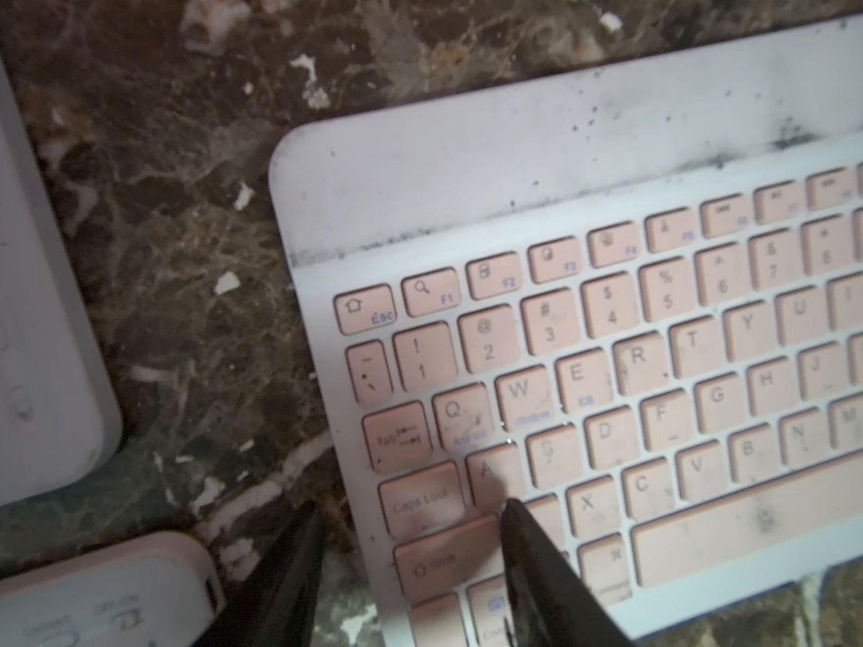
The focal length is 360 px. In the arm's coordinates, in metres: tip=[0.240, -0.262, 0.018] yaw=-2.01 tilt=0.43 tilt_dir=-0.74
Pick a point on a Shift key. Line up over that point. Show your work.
Shift key: pixel (458, 556)
Going straight down, the gripper lands at: (410, 520)
Error right in the image ≈ 0.012 m
Error up in the image ≈ -0.010 m
Image right, in the arm's axes = (cos(yaw), sin(yaw)) = (cos(-2.01), sin(-2.01)) = (-0.425, -0.905)
Image up, in the arm's axes = (-sin(yaw), cos(yaw)) = (0.905, -0.425)
Move = error right × image right + error up × image up = 0.012 × (-0.425, -0.905) + (-0.010) × (0.905, -0.425) = (-0.014, -0.007) m
Goal = tip + move = (0.240, -0.262) + (-0.014, -0.007) = (0.226, -0.269) m
Distance to move = √((-0.014)² + (-0.007)²) = 0.016 m
Already lined up (within 0.02 m)? 0.016 < 0.02, so yes
